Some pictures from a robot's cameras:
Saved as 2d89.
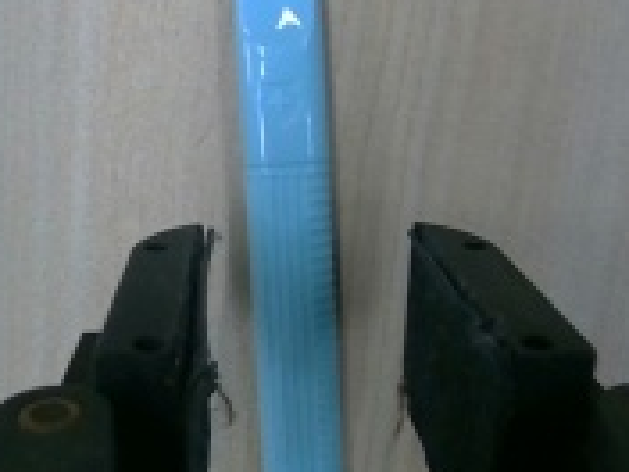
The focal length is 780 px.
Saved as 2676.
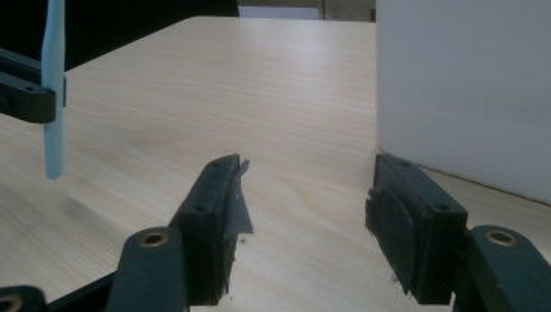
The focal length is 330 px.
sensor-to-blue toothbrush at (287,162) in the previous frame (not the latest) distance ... 4.6 inches
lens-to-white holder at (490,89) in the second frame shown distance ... 6.5 inches
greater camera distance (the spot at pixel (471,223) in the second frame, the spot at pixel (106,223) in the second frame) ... the spot at pixel (106,223) in the second frame
